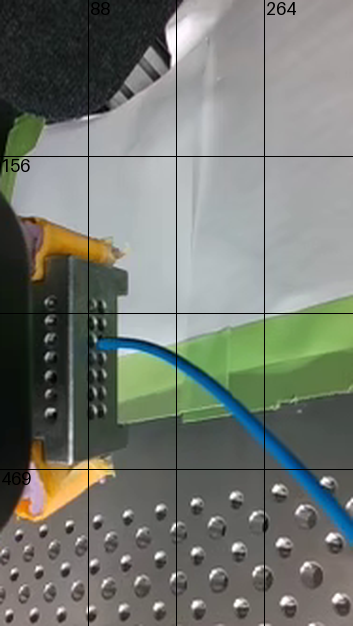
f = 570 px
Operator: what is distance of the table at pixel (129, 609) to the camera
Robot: 9.5 in.
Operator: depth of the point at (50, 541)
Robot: 11.3 in.
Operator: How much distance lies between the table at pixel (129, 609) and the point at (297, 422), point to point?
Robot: 4.3 in.
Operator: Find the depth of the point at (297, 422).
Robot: 9.0 in.
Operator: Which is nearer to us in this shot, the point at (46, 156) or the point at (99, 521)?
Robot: The point at (99, 521).
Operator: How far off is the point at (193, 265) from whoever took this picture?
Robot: 12.3 in.
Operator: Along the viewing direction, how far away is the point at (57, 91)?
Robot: 18.4 in.
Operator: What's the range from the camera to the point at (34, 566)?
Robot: 11.3 in.
